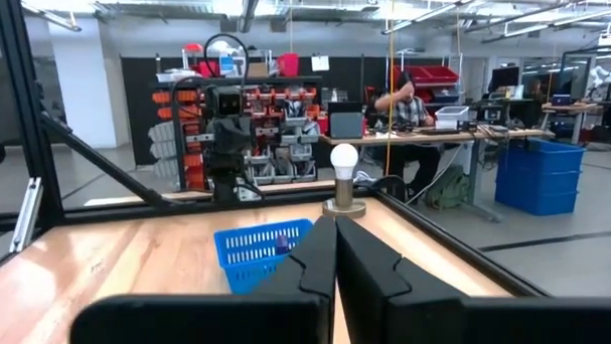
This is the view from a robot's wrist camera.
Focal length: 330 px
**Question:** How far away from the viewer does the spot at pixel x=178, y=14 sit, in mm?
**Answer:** 4671

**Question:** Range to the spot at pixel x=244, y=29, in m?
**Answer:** 4.709

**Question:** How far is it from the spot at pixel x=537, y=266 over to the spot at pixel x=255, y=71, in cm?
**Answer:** 229.6

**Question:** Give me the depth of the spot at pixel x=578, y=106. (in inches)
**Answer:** 185.8

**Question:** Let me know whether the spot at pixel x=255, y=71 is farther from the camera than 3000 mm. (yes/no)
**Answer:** no

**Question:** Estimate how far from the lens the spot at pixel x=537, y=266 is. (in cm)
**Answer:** 204.0

